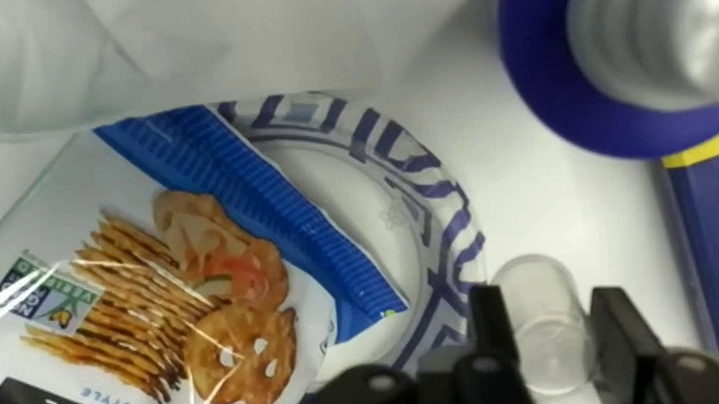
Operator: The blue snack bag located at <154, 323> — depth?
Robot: Around 233 mm.
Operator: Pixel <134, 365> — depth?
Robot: Around 236 mm.
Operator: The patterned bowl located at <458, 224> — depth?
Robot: Around 238 mm.
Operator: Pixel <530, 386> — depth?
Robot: Around 156 mm.
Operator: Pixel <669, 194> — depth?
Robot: Around 232 mm.
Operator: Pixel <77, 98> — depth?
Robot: Around 235 mm.
